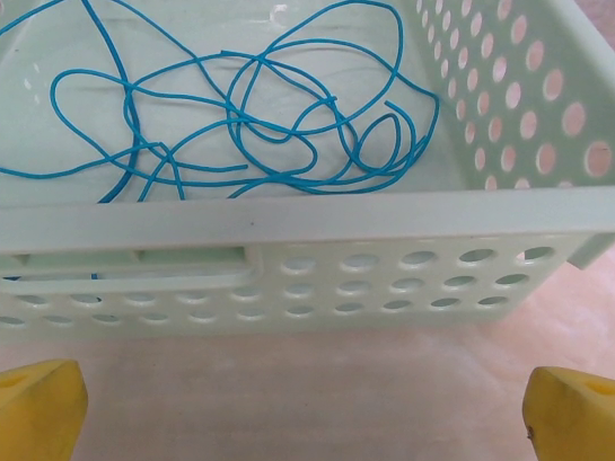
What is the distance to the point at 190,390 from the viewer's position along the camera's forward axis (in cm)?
14.4

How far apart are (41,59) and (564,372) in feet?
0.94

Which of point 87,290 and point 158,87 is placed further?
point 158,87

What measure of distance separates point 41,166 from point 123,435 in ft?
0.42

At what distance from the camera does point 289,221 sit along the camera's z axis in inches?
3.24

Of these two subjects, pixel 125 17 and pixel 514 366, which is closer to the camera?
pixel 514 366

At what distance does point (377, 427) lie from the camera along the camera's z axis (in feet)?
0.45

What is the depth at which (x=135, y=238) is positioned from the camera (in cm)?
8.1

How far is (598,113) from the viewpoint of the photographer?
0.363 feet

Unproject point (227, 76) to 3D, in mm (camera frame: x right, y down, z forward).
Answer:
(-43, -83, 237)

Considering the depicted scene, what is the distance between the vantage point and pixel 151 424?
0.14 meters

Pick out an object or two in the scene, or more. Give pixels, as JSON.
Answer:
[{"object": "blue cables", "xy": [246, 120]}]

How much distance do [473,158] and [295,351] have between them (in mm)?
104

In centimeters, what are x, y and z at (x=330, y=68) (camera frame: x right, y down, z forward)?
(1.2, -8.8, 24.0)

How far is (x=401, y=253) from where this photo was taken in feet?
0.34

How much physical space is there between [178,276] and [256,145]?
110mm

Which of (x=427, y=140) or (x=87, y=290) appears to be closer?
(x=87, y=290)

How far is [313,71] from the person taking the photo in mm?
239
